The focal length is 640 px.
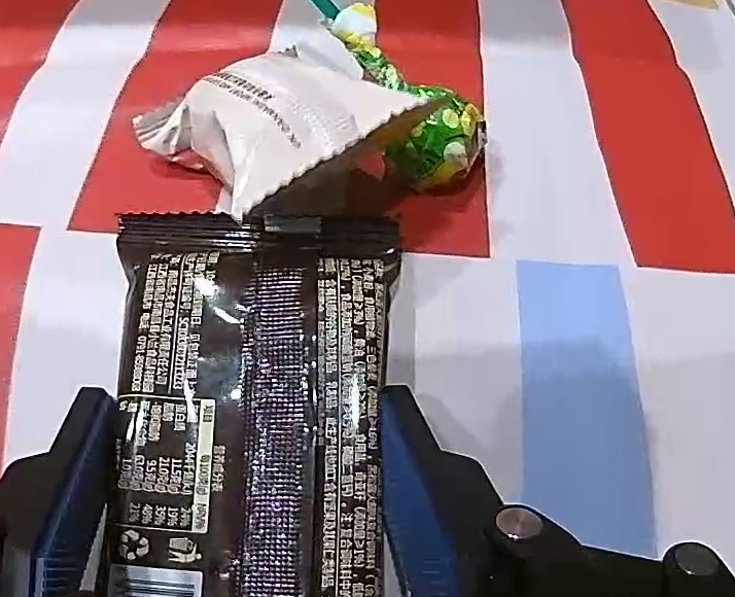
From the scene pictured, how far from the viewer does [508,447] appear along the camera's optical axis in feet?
0.435

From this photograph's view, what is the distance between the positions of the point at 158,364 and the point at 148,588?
0.042 metres

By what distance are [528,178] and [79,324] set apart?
0.388ft

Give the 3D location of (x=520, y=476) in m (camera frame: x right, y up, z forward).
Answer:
(0.034, -0.038, 0.130)

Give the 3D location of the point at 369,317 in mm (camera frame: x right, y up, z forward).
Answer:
(0, -4, 124)

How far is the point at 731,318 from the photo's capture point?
0.150m

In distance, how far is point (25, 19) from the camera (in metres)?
0.178

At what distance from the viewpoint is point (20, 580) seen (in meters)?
0.066

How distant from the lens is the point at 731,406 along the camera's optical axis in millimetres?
140

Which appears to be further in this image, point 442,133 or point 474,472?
point 442,133

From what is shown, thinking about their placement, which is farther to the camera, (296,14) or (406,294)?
(296,14)

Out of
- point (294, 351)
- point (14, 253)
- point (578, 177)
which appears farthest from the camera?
point (578, 177)

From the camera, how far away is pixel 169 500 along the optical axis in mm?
106

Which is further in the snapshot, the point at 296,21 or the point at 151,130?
the point at 296,21

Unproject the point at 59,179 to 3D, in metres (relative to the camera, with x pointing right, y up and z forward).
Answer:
(-0.081, 0.031, 0.151)

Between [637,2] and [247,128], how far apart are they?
0.168 meters

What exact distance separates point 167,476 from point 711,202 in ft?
0.523

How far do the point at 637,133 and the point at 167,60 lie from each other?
143 millimetres

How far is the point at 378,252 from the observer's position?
129 mm

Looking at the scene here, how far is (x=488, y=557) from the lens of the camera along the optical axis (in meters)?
0.081

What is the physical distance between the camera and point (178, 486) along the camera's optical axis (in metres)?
0.107

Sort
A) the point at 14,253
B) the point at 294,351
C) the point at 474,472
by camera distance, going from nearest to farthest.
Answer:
1. the point at 474,472
2. the point at 294,351
3. the point at 14,253

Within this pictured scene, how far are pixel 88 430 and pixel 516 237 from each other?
108 millimetres
